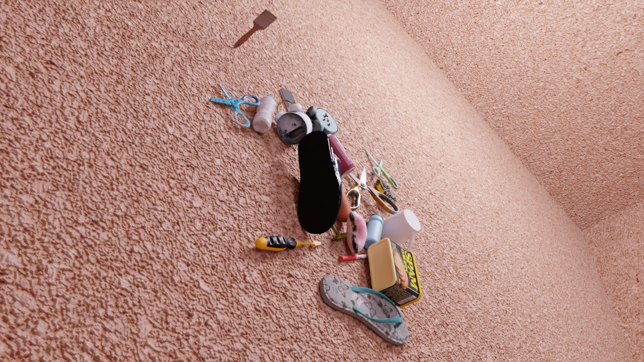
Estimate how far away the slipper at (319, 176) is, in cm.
108.6
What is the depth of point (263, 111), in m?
1.120
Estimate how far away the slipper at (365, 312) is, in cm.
100.6
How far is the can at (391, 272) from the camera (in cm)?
110.7
